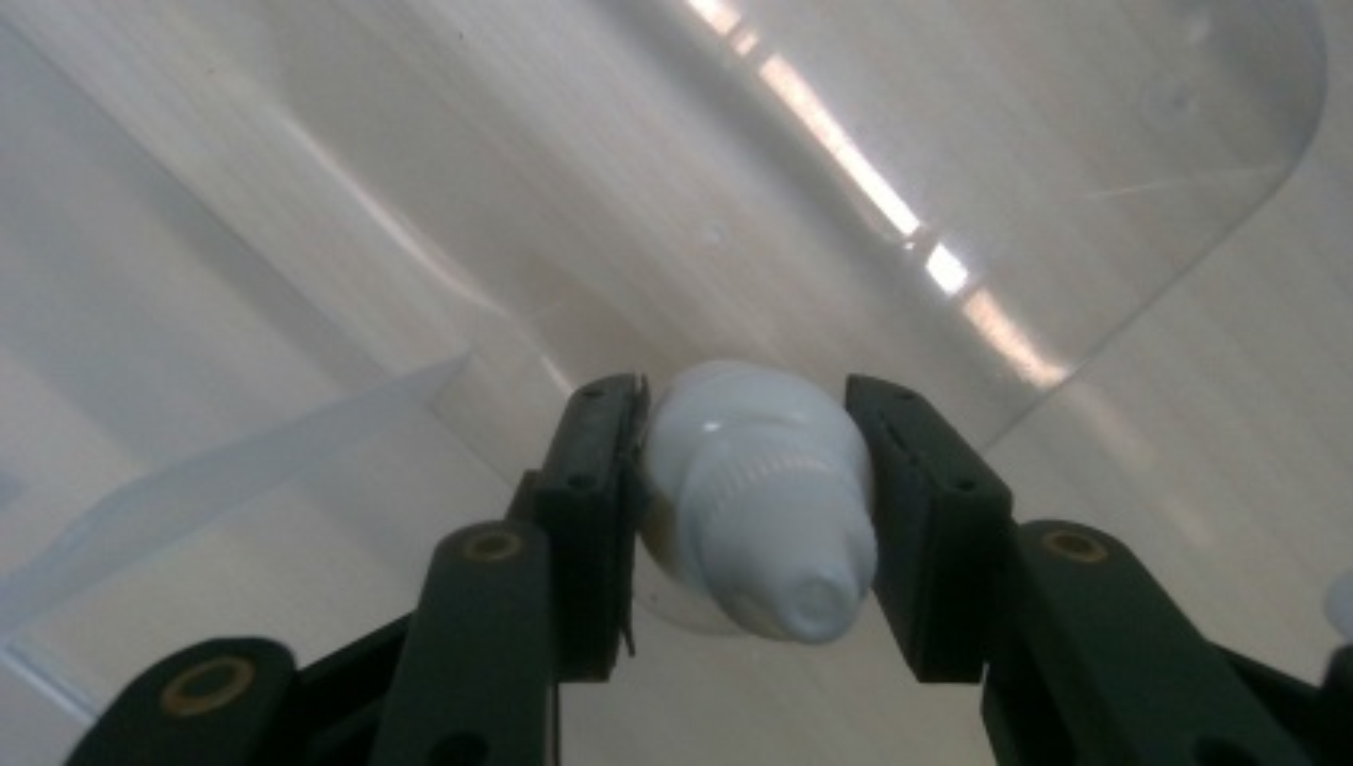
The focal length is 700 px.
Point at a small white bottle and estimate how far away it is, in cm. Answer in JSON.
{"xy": [757, 531], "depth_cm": 7.2}
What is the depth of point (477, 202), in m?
0.14
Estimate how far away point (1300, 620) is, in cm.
15.7
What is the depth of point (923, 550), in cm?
7.5
